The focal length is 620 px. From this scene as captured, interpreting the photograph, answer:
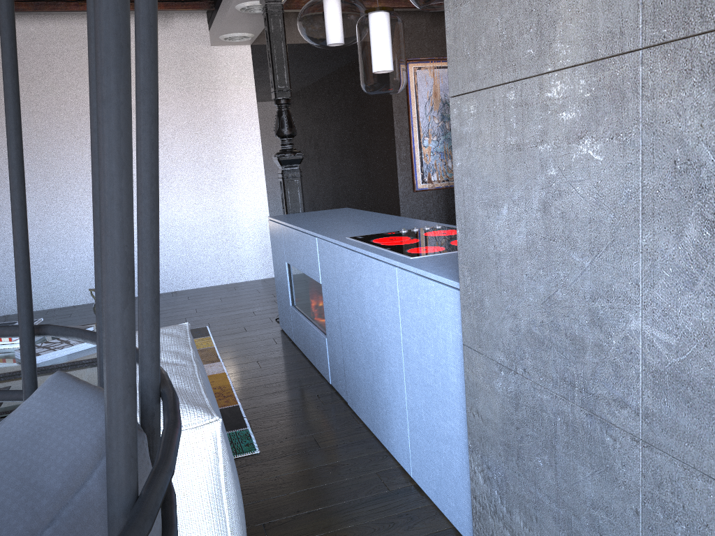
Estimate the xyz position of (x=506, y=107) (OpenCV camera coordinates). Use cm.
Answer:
(33, -36, 137)

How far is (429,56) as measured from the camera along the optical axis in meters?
6.93

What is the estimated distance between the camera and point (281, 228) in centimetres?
405

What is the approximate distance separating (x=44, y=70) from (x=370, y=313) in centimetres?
483

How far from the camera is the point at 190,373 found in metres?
1.79

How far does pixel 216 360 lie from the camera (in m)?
3.96

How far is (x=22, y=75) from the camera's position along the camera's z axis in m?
5.70

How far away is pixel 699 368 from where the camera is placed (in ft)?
3.15

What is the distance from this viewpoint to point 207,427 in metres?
1.42

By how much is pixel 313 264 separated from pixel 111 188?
3119 millimetres

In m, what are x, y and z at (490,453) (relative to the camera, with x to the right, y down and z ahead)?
(0.36, 0.49, 1.67)

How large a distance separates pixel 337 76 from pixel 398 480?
23.6ft

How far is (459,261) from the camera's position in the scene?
1.69 metres

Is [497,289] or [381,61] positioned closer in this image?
[497,289]

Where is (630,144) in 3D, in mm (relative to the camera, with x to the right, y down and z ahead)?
(456, -214, 1034)

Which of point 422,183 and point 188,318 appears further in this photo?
point 422,183

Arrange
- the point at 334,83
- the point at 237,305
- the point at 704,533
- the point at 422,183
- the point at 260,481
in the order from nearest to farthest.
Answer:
the point at 704,533 → the point at 260,481 → the point at 237,305 → the point at 422,183 → the point at 334,83

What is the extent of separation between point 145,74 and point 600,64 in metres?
0.95

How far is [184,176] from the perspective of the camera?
20.6 ft

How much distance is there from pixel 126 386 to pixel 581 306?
1.11m

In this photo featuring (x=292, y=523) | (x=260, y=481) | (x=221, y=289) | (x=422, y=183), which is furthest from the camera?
(x=422, y=183)

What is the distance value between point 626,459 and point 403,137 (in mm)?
6110

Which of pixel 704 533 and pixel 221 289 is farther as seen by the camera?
pixel 221 289
